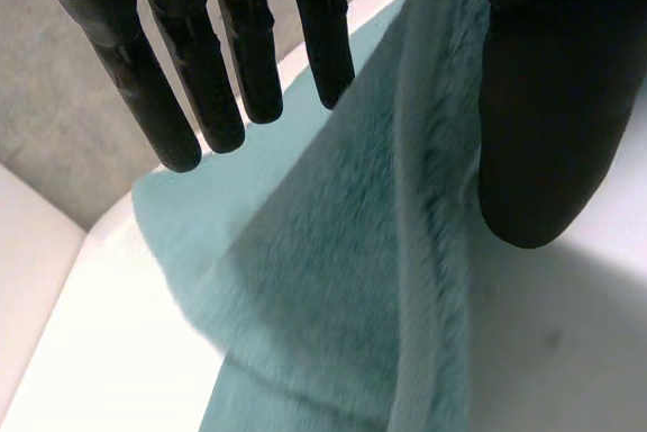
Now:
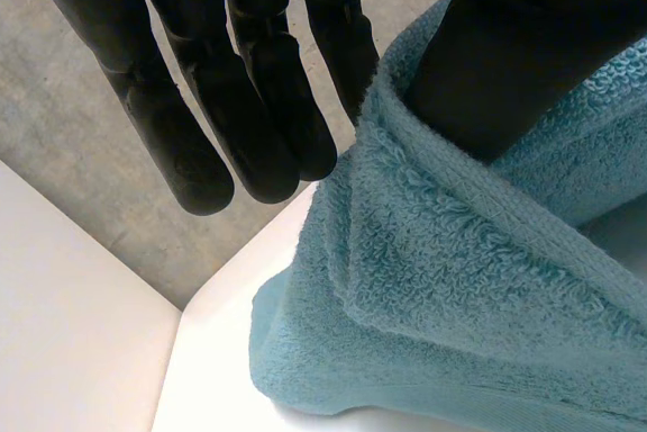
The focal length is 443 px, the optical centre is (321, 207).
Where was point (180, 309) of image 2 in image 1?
[85, 230]
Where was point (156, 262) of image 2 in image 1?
[59, 180]
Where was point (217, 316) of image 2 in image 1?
[119, 232]
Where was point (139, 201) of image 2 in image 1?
[38, 114]
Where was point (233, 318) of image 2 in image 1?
[132, 233]
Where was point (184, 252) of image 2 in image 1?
[90, 171]
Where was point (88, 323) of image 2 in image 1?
out of view
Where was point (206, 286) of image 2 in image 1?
[113, 207]
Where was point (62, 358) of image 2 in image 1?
out of view
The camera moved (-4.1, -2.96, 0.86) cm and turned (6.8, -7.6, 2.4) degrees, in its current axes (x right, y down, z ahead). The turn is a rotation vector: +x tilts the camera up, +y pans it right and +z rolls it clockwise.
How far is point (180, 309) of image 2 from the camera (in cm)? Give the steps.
Match in image 1: (85, 230)
Lens distortion: small
Without the rotation = (85, 230) rotated by (-6.8, 7.6, -2.4) degrees = (155, 289)
Shift in x = 155 - 180 = -25 px
Pixels from centre = 155 - 321 = -166 px
Depth = (focal length * move right - pixels from centre * move ahead) / shift = (443 * (-4.1) - (-166) * 0.86) / (-25) = (-1816.3 - (-142.76)) / (-25) = -1673.54 / (-25) = 66.9 cm
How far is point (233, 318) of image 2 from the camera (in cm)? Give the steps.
Match in image 1: (132, 233)
Lens distortion: small
Without the rotation = (132, 233) rotated by (-6.8, 7.6, -2.4) degrees = (198, 291)
Shift in x = 198 - 233 = -35 px
Pixels from centre = 198 - 321 = -123 px
Depth = (focal length * move right - pixels from centre * move ahead) / shift = (443 * (-4.1) - (-123) * 0.86) / (-35) = (-1816.3 - (-105.78)) / (-35) = -1710.52 / (-35) = 48.9 cm
